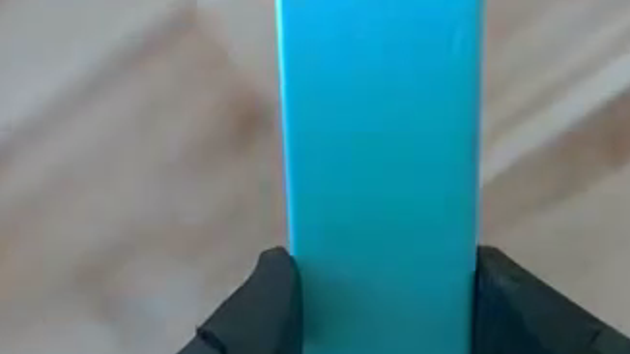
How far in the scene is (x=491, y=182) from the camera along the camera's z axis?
170 mm

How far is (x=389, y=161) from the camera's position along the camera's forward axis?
93 mm

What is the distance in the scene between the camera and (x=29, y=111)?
0.585 ft

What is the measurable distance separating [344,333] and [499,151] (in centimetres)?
8.9

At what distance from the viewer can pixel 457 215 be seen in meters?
0.09

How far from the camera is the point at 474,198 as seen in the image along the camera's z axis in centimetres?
9.2

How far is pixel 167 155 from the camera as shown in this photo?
176mm

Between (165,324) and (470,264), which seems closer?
(470,264)

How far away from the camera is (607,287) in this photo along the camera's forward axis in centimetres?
16.7

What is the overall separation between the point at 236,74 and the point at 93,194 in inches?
2.07

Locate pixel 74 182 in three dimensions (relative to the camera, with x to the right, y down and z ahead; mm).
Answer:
(-68, 2, 178)

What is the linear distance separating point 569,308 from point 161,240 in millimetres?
122

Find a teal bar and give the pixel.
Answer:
[383, 190]

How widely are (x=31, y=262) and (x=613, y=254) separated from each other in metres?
0.16

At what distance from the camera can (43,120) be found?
0.18m

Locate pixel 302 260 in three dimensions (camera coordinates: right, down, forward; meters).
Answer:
(-0.002, 0.013, 0.098)
